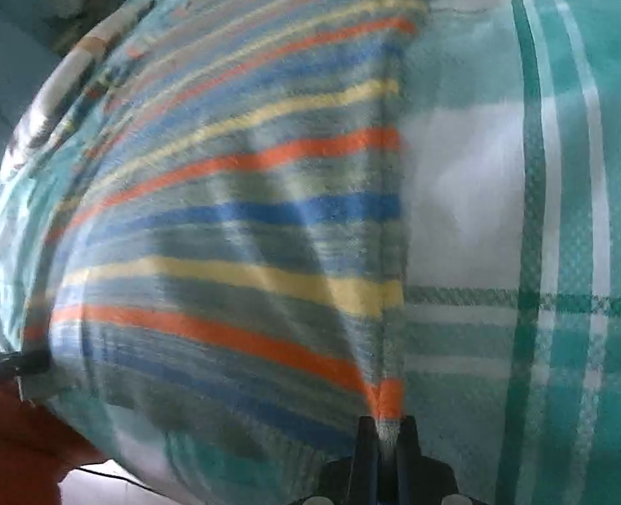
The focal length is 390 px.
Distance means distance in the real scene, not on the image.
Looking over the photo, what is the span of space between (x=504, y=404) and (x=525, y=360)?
0.014 meters

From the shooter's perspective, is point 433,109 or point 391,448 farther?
point 433,109

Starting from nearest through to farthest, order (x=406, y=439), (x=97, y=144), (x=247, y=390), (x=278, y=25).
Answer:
(x=406, y=439) < (x=247, y=390) < (x=278, y=25) < (x=97, y=144)

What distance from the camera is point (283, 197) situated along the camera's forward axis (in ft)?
0.516

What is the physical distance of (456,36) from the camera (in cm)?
15.5

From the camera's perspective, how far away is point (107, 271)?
0.217 meters

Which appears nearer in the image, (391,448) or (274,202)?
(391,448)

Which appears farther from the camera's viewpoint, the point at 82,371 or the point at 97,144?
the point at 97,144

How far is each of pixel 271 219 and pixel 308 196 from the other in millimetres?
18

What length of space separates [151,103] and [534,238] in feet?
1.000

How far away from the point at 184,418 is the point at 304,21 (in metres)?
0.231

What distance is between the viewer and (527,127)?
0.116m

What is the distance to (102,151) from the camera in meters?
0.323

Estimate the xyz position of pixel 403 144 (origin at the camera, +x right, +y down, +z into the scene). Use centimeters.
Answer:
(3.3, -4.2, 14.1)

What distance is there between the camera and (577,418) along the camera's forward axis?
0.267 feet

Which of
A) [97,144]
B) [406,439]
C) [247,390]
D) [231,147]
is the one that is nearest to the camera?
[406,439]

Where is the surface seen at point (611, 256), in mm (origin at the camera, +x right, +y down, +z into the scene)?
(85, -3, 88)

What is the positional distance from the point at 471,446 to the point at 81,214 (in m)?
0.325

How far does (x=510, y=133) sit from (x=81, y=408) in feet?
0.919

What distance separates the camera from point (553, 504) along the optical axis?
78mm

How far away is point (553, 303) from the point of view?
0.095 metres

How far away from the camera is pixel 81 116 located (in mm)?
448

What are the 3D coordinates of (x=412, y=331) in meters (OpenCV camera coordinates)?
(0.031, 0.024, 0.115)
